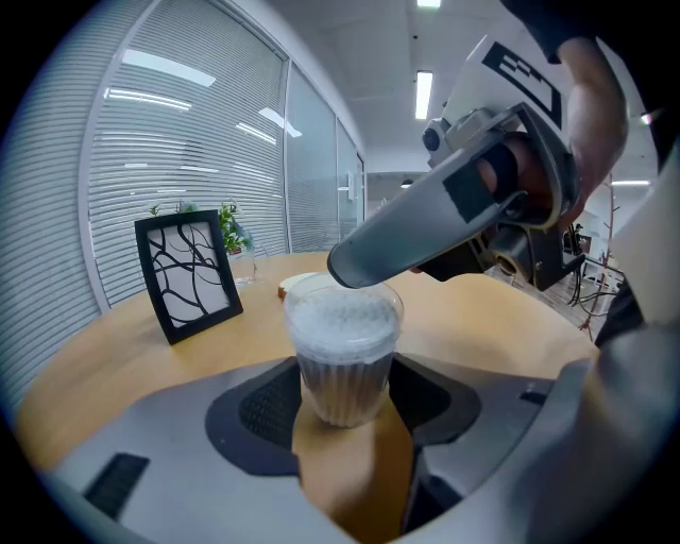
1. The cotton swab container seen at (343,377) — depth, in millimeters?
~63 millimeters
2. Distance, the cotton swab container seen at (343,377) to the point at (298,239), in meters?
~1.270 meters
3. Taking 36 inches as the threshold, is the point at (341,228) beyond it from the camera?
yep
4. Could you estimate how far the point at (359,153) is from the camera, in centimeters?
~293.4 centimeters
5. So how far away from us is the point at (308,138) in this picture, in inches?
~47.6 inches
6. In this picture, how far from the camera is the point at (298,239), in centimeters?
~123.8 centimeters
